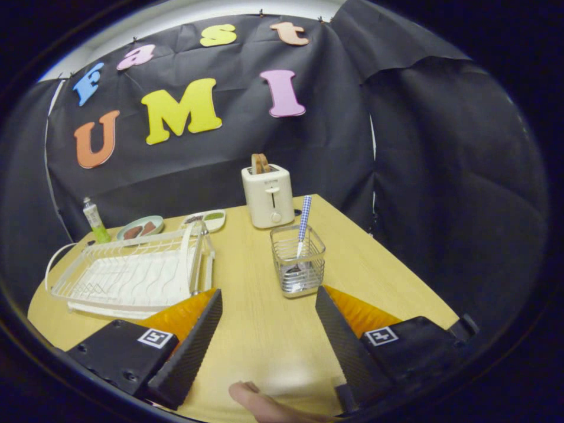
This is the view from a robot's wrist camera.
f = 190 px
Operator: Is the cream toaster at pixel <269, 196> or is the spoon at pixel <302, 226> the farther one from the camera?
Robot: the cream toaster
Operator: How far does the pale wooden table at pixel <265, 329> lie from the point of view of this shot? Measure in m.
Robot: roughly 0.221 m
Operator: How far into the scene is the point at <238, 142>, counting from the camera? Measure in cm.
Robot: roughly 73.0 cm
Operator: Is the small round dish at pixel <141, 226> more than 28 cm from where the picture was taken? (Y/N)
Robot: Y
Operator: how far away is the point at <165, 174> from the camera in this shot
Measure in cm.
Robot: roughly 69.1 cm
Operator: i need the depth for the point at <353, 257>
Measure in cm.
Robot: roughly 36.0 cm
